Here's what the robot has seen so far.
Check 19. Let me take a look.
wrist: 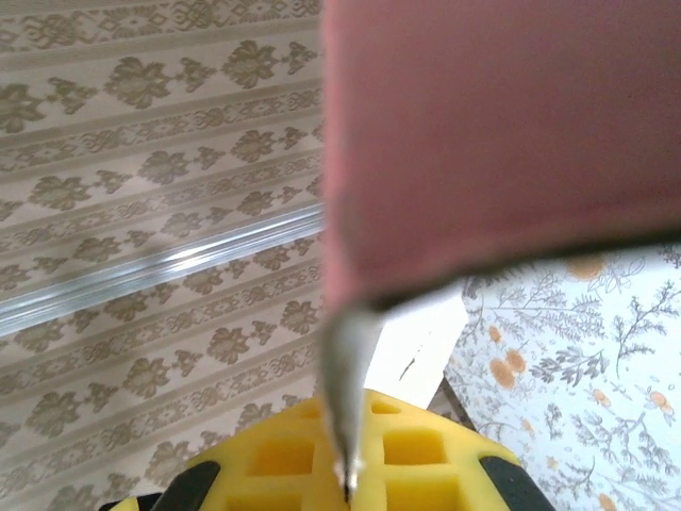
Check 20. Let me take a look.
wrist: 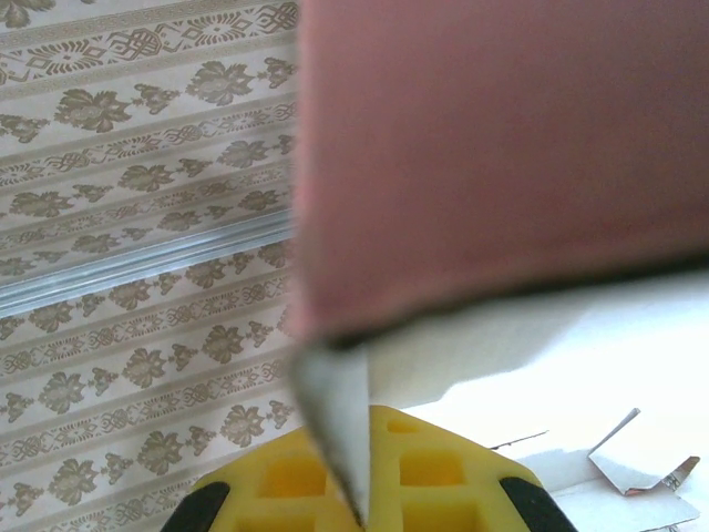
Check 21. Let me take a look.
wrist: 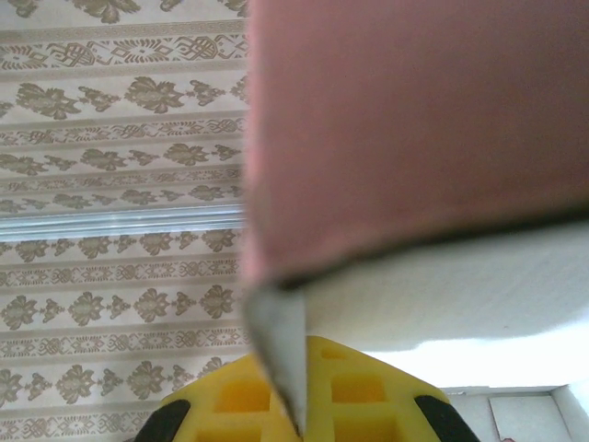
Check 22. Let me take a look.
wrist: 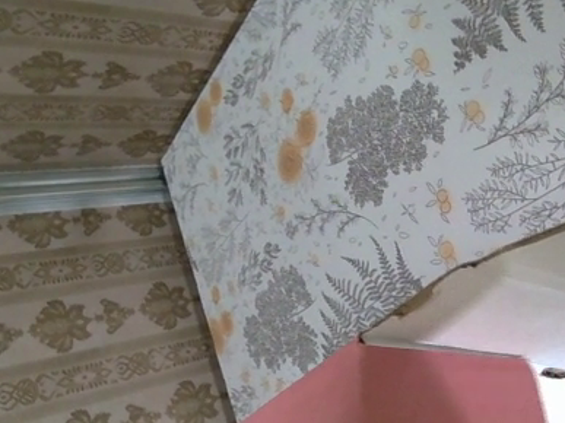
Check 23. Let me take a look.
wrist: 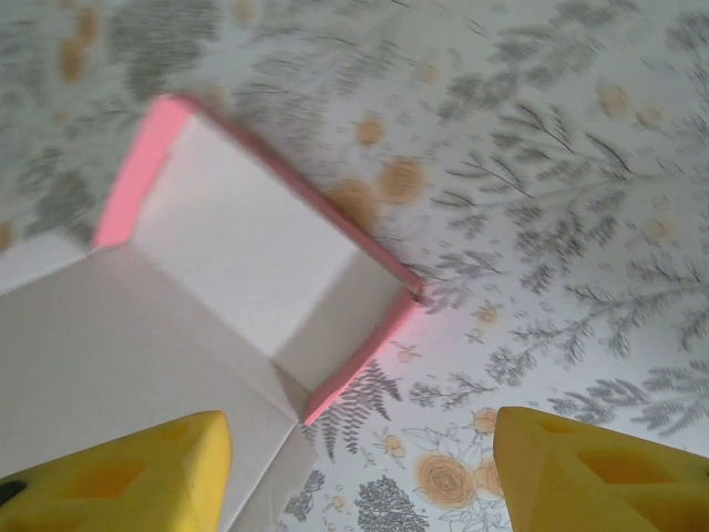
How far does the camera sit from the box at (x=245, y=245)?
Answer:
about 30.0cm
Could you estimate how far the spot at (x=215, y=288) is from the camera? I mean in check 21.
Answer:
about 74.6cm
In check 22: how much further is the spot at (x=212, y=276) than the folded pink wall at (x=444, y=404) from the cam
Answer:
about 60.3cm
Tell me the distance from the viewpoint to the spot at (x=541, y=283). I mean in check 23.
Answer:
about 24.4cm
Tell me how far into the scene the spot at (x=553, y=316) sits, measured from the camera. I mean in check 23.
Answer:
about 24.4cm
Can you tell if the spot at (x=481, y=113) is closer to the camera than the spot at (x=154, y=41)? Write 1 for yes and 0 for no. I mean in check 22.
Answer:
1
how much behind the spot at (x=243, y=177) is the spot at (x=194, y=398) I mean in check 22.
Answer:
about 14.6cm
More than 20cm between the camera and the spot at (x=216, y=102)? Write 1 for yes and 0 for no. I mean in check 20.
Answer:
1
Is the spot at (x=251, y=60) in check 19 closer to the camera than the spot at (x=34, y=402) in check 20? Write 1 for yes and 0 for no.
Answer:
1
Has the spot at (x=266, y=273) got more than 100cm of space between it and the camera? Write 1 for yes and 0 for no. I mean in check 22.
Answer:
0
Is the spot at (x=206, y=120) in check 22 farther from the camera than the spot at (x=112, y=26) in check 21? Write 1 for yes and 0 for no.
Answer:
1
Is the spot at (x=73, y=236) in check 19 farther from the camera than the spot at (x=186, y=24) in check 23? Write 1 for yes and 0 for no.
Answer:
1
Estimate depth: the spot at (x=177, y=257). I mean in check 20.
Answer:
about 77.9cm
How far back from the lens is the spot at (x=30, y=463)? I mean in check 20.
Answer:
about 68.0cm
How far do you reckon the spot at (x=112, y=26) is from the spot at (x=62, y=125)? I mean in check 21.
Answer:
about 20.9cm
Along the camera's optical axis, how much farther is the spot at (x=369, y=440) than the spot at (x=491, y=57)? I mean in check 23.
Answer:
about 8.1cm
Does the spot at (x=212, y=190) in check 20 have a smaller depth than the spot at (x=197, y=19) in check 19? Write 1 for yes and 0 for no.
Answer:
0
